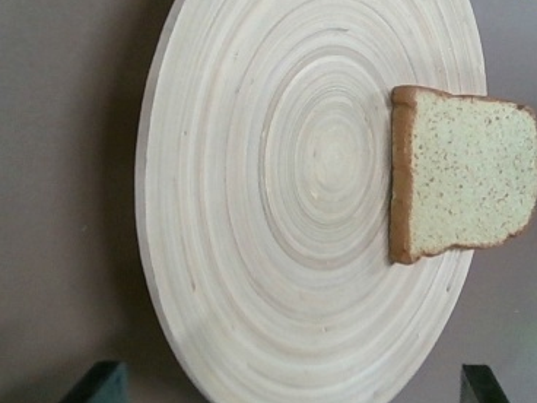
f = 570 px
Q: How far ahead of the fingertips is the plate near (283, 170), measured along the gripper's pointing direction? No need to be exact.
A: I'd say 14 centimeters.
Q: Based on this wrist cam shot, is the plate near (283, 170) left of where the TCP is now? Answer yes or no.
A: Yes.
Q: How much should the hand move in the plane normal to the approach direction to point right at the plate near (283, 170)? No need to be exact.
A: Move the gripper 1 centimeter to the left and 5 centimeters up.
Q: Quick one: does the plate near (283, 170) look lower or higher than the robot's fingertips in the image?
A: The plate near (283, 170) is higher in the image.
